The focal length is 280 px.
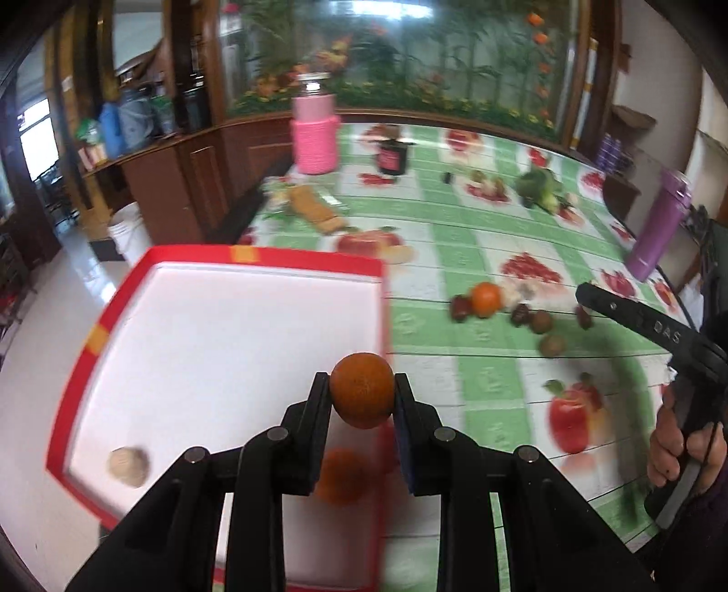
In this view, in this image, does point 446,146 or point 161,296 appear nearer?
point 161,296

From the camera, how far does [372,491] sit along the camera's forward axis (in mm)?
146

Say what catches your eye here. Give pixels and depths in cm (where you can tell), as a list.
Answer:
- orange (362, 390): 9.9 cm
- red-rimmed tray (97, 341)

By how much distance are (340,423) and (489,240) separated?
0.289 metres

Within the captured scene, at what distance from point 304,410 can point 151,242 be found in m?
1.897

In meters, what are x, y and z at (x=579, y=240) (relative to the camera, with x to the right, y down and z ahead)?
(0.372, -0.116, 0.362)

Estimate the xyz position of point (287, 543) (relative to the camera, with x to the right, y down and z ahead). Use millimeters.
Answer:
(-44, 139, 119)

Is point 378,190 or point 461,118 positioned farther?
point 461,118

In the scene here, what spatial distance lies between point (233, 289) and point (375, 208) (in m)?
0.223

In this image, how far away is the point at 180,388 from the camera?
176 millimetres

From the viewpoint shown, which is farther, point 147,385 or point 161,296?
point 161,296

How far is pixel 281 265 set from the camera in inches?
10.16

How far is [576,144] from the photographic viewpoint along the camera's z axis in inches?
39.68

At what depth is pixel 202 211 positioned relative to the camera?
4.136 feet

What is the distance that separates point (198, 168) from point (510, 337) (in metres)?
1.467

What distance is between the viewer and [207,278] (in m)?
0.253

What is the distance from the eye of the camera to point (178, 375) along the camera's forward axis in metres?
0.183

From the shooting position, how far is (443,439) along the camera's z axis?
0.072 metres
